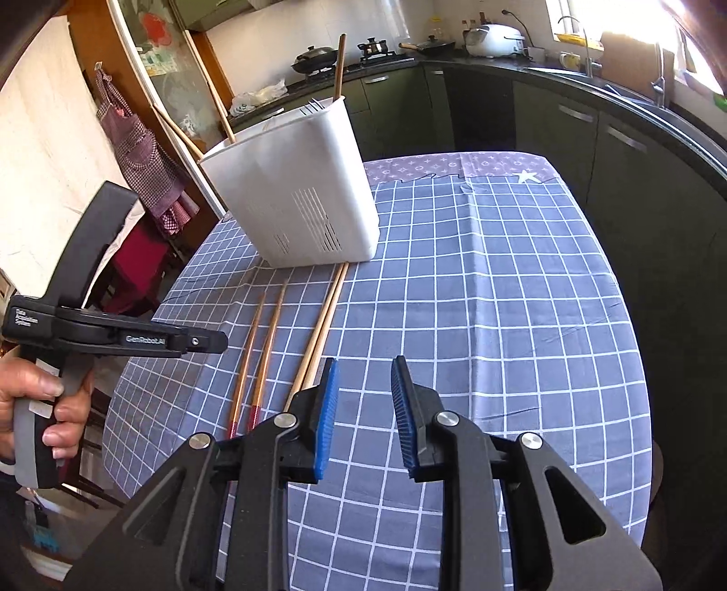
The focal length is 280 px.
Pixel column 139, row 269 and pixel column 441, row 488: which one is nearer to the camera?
It looks like pixel column 441, row 488 is nearer.
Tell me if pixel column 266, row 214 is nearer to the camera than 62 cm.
yep
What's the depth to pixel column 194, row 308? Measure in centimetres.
About 33.0 cm.
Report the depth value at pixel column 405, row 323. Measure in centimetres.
Around 22.7 cm.
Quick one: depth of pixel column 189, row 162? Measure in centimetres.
I'd estimate 96.6 cm.
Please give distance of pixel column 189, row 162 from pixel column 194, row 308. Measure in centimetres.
Approximately 104.3 cm.
